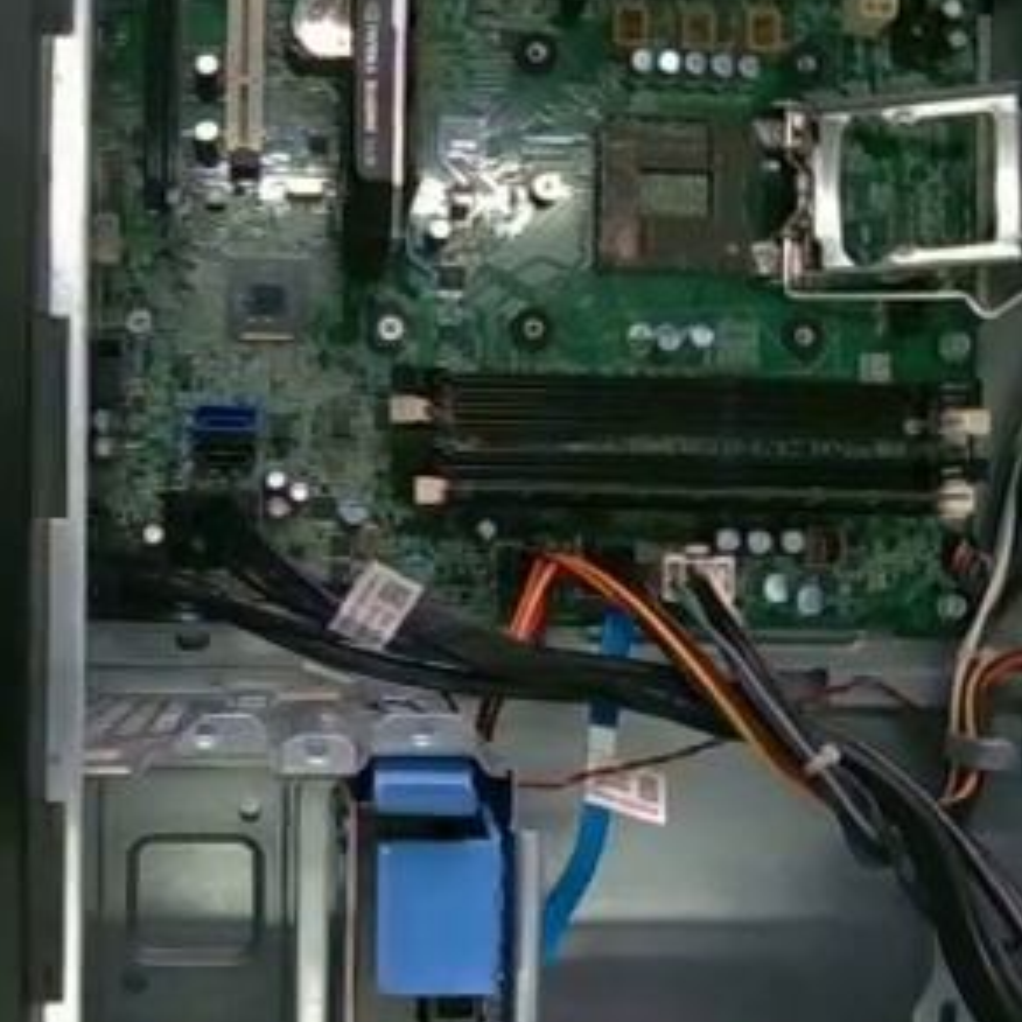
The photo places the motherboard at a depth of 37.5cm.
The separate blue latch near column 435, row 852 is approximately 2.1cm in width.
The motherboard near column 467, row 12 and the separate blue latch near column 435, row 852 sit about 24.6cm from each other.
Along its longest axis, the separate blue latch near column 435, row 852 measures 4.0cm.
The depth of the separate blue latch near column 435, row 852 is 23.3cm.
